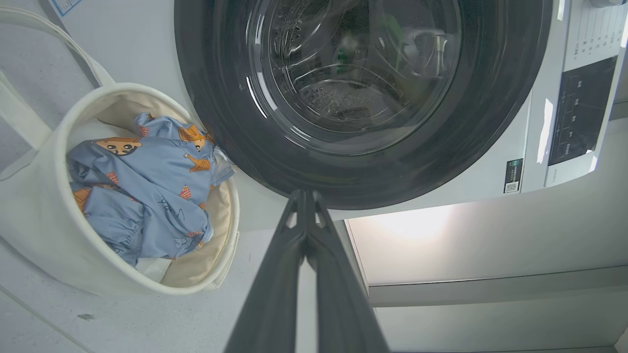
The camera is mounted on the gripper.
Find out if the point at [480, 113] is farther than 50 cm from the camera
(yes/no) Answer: No.
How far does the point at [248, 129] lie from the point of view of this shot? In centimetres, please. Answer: 40.7 cm.
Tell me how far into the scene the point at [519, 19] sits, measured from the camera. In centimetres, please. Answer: 27.1 cm.
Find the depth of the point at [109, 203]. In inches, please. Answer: 11.3 in.
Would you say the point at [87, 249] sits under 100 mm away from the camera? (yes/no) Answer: No.
